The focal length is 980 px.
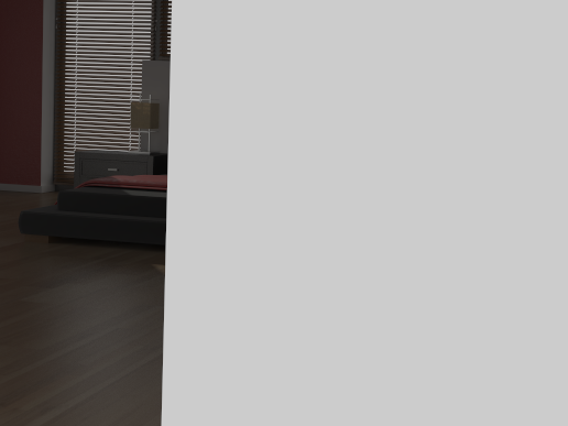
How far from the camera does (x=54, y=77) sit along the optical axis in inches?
350

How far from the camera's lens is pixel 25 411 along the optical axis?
2.89 metres

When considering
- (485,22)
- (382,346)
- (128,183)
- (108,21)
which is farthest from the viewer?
(108,21)

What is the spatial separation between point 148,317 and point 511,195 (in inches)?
115

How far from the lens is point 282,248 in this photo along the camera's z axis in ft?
4.79

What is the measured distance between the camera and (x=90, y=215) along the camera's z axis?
590cm

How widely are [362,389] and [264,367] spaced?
0.15 m

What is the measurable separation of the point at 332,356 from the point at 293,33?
480 mm

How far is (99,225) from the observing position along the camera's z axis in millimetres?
5837

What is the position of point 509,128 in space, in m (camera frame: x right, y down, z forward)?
(0.31, -0.12, 1.35)

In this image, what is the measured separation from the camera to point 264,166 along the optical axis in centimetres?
146

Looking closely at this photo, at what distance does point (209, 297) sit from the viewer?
1.50 metres

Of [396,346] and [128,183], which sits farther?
[128,183]

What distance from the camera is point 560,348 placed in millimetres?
1357

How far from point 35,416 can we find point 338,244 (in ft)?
5.58

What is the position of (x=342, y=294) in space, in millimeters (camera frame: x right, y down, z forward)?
(87, 120, 1440)

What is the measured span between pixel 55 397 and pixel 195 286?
167 cm

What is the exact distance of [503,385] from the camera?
4.54 feet

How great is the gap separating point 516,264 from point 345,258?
0.25 metres

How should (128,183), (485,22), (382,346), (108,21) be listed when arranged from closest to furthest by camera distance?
(485,22) < (382,346) < (128,183) < (108,21)

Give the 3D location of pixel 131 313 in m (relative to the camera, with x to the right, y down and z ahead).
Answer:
(-0.64, 0.42, 4.18)

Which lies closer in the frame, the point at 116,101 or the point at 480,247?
the point at 480,247
